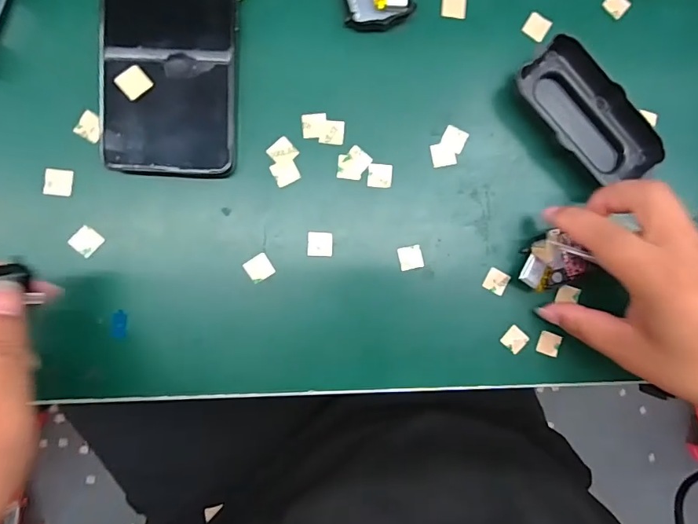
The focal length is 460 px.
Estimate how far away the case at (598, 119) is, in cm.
31.5
